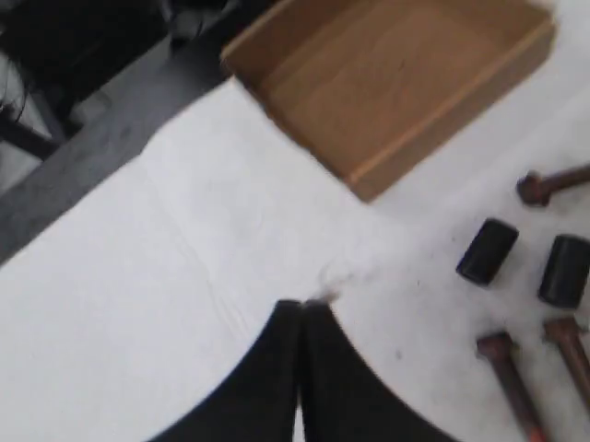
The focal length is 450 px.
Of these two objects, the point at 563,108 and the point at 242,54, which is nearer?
the point at 563,108

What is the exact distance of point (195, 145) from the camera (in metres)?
0.367

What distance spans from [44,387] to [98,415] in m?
0.053

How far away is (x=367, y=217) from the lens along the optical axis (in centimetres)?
28.9

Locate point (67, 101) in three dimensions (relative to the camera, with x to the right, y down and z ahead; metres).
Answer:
(-0.751, -0.329, 1.515)

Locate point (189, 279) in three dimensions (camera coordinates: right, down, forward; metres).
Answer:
(-0.073, 0.054, 0.313)

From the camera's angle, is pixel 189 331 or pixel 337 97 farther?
pixel 337 97

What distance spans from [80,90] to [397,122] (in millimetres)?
1456

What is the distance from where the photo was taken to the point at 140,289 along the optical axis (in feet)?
1.061

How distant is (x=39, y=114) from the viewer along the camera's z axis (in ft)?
5.229

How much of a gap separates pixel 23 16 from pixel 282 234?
4.362 ft

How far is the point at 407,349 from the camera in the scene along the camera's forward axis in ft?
0.811

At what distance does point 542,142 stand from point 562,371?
13.1 centimetres

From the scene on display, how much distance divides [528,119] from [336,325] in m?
0.244

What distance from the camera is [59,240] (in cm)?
37.1

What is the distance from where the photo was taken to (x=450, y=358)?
0.239 meters

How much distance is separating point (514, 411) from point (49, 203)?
37.7 cm

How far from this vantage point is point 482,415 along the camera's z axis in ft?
0.732

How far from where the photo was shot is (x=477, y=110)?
28.5cm

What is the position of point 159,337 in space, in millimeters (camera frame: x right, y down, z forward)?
(-90, 90, 302)

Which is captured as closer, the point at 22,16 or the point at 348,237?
the point at 348,237

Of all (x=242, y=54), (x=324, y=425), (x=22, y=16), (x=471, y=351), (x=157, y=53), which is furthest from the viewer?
(x=157, y=53)

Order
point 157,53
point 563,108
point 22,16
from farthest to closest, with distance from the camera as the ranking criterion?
point 157,53, point 22,16, point 563,108
